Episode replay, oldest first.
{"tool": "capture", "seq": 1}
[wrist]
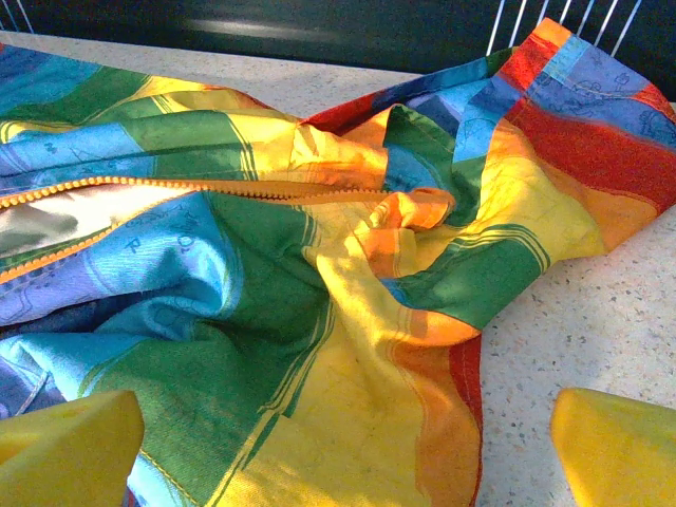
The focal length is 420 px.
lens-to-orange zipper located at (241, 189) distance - 8.6 inches
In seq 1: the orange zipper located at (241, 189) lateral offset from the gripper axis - 2.1 inches to the left
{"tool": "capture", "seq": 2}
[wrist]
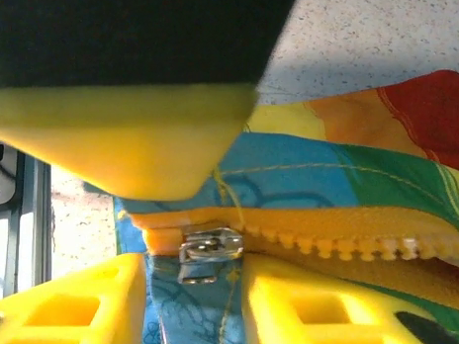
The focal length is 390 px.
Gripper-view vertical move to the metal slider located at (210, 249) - up
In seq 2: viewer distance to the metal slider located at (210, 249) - 3.0 inches
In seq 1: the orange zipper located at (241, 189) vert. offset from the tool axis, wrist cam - 0.3 inches up
